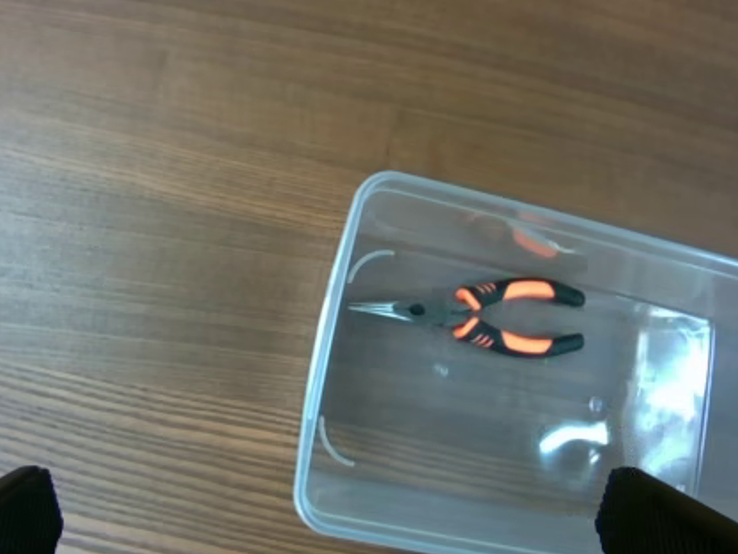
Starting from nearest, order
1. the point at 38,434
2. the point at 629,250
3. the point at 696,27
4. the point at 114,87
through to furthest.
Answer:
the point at 38,434 < the point at 114,87 < the point at 629,250 < the point at 696,27

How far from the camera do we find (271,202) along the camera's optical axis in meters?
0.382

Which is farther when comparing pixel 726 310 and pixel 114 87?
pixel 726 310

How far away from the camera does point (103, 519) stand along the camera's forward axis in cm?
33.4

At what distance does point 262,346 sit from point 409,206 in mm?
138

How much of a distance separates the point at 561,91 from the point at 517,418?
0.243 metres

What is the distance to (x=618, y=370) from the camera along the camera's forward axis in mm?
419

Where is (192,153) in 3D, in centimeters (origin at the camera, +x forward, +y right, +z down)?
(37.5, -11.7, -8.2)

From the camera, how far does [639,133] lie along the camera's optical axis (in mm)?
450

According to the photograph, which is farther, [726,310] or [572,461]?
[726,310]

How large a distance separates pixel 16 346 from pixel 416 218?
10.60 inches

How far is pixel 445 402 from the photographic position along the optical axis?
389 mm

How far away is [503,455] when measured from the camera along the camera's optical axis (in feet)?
1.290

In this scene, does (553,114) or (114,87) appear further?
(553,114)

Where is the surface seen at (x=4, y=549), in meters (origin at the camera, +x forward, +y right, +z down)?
(0.077, -0.051, 0.039)

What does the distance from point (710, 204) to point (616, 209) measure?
81mm

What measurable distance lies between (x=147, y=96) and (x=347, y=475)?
0.281 metres

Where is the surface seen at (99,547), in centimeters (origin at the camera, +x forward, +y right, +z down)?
(33.2, -16.3, 16.4)

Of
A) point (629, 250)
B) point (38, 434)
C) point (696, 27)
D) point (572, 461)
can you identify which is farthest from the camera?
point (696, 27)

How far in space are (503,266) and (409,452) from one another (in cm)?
14.4

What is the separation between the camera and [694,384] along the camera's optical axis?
431mm

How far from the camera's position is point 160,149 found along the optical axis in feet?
1.216

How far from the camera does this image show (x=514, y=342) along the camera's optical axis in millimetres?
400
